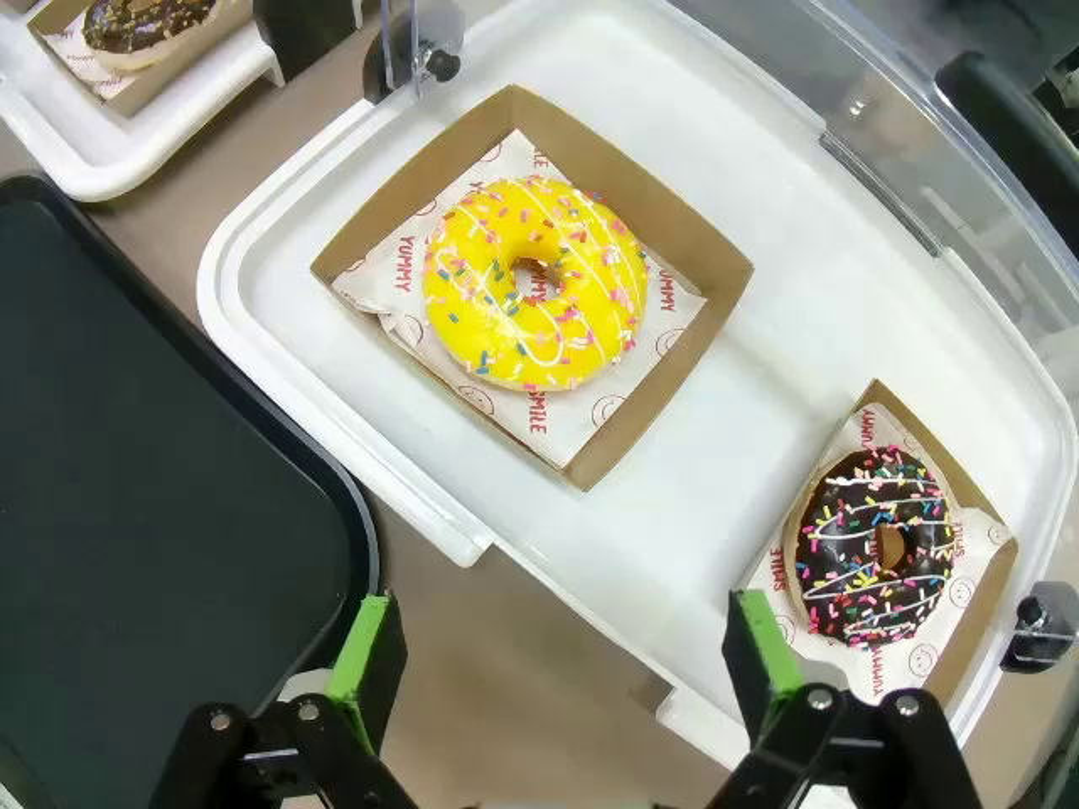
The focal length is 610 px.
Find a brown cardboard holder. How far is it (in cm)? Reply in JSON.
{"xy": [676, 235], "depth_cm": 26.2}
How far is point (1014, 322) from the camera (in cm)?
29.1
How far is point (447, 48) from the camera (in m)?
0.24
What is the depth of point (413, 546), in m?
0.24
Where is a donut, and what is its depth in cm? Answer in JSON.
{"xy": [515, 341], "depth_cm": 22.9}
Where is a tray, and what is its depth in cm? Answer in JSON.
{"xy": [646, 551], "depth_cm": 25.0}
